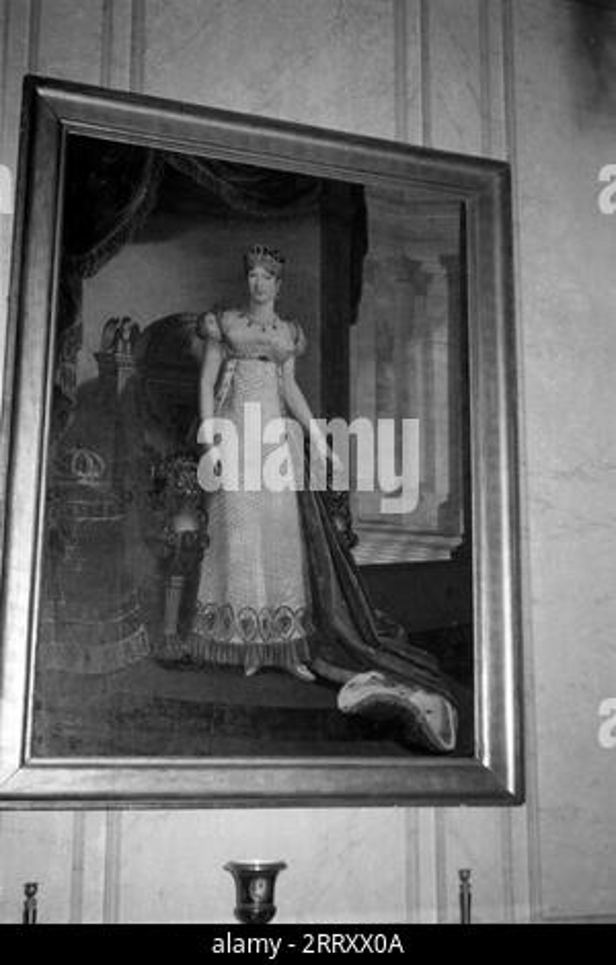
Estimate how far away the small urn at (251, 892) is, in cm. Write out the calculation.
Endpoints: (223, 868), (286, 868)
True span: about 16.0 cm
Apparent span = 286 - 223 = 63 px
Focal length: about 1180 px
Depth = focal length * true span / apparent span = 1180 * 16.0 / 63 = 299.7 cm
